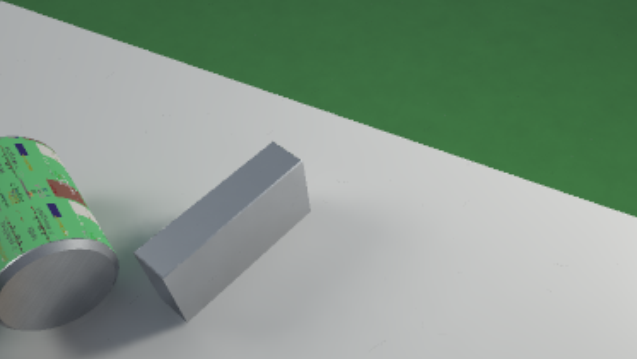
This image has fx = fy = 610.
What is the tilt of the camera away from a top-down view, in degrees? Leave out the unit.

40

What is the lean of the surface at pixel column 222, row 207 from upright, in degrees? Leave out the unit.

90

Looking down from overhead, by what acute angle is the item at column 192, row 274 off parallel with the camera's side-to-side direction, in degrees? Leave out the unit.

47

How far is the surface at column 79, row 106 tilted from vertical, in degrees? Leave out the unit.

90

